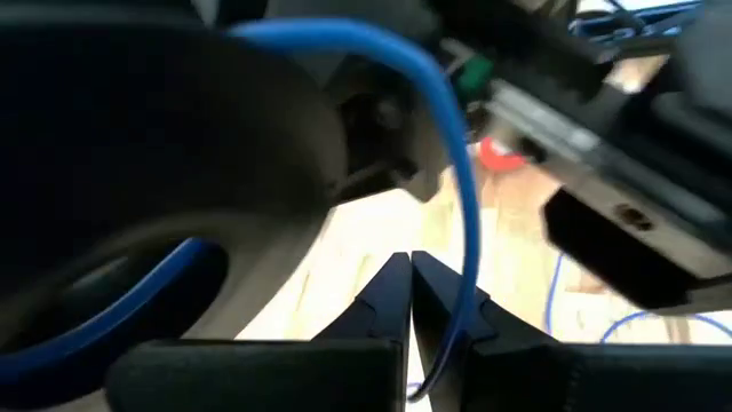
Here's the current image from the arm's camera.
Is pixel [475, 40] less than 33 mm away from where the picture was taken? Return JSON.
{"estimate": false}
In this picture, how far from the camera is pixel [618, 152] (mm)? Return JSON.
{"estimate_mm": 62}
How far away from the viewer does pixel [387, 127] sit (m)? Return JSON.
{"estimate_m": 0.083}
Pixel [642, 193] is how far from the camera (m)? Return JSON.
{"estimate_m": 0.060}
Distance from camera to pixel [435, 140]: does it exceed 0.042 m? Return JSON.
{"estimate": true}
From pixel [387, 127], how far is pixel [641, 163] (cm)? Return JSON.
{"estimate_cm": 4.8}
